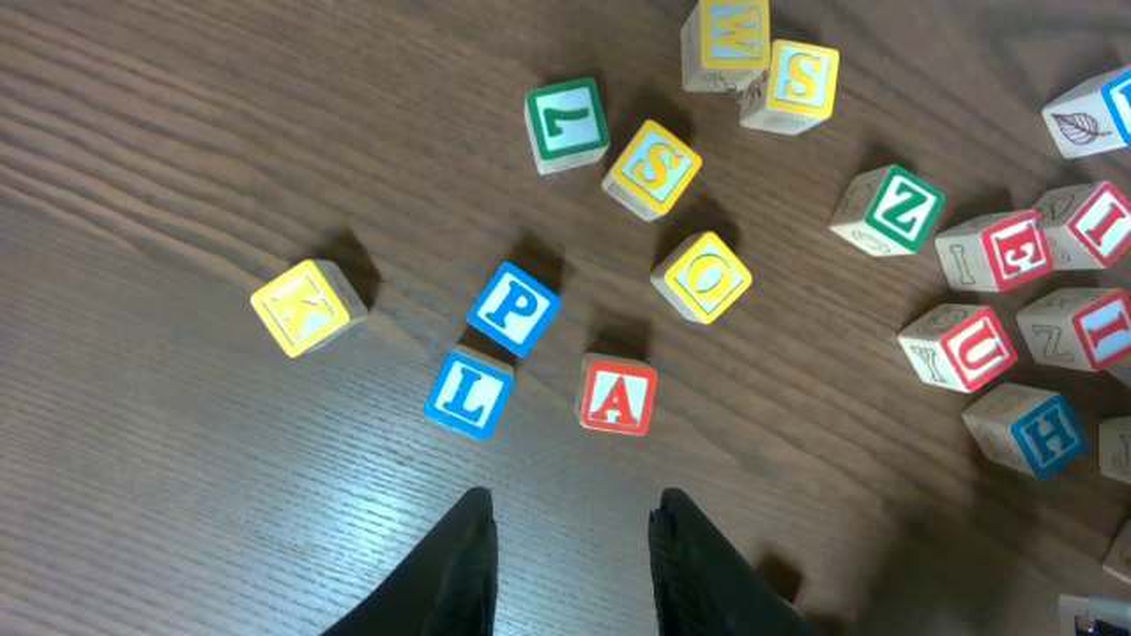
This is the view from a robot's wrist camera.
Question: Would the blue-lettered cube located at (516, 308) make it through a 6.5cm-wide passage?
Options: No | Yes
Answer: Yes

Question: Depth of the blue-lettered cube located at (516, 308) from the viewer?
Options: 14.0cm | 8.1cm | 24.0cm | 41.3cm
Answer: 24.0cm

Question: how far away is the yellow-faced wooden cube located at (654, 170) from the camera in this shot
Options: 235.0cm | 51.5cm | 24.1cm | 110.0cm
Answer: 24.1cm

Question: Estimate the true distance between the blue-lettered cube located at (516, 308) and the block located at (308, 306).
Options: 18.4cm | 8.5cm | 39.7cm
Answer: 8.5cm

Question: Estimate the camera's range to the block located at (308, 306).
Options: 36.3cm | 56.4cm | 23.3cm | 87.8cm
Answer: 23.3cm

